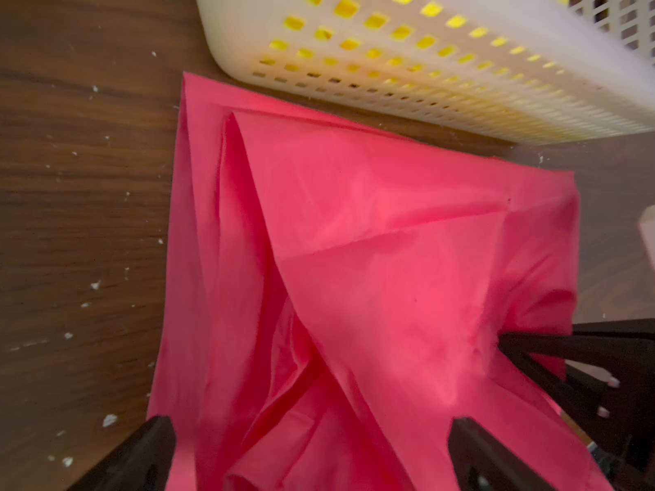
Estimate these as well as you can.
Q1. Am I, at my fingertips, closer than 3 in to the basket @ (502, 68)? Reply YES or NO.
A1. NO

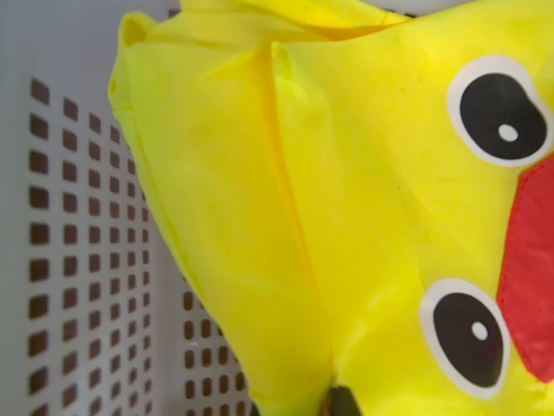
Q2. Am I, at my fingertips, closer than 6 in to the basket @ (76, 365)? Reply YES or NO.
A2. YES

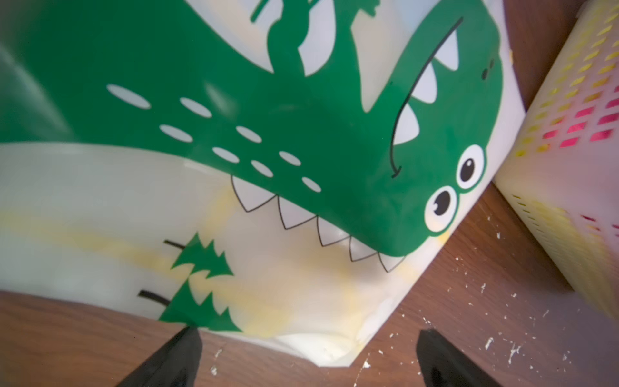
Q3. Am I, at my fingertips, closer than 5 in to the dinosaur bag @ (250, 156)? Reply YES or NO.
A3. YES

